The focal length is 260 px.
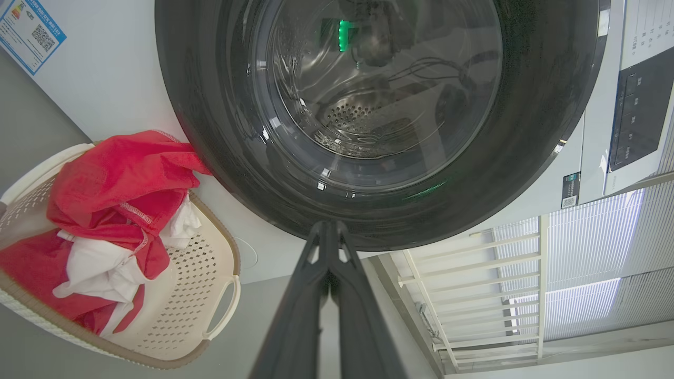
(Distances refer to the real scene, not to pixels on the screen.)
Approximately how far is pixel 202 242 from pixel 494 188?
504 millimetres

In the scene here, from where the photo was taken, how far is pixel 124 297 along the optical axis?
0.363 m

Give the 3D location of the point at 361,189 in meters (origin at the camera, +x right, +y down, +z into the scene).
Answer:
(0.040, -0.020, 0.432)

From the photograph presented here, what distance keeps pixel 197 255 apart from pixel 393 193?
0.406 meters

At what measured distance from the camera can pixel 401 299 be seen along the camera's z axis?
1772 millimetres

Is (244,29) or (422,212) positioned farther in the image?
(422,212)

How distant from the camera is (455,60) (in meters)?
0.321

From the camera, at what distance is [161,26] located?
0.860 ft

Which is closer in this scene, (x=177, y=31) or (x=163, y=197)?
(x=177, y=31)

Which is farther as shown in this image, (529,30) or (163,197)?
(163,197)

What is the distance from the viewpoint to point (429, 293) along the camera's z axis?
6.146 ft

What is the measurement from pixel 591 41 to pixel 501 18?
9.2 centimetres

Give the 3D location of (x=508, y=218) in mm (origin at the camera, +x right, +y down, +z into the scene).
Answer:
(265, 26, 390)

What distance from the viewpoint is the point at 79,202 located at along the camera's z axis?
298 mm

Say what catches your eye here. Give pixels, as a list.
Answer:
- control panel (637, 116)
- white railing (474, 274)

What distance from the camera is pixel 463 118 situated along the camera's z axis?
350 mm

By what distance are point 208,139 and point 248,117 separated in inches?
2.56

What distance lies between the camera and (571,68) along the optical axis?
0.844ft
